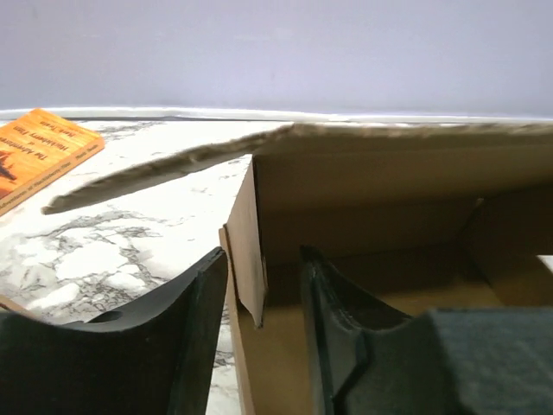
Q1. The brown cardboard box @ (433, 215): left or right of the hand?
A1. right

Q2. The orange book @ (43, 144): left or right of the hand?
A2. left

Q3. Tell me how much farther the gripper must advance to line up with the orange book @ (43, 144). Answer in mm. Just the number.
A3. 236

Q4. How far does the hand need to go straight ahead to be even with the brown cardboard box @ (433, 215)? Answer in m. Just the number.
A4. 0.115

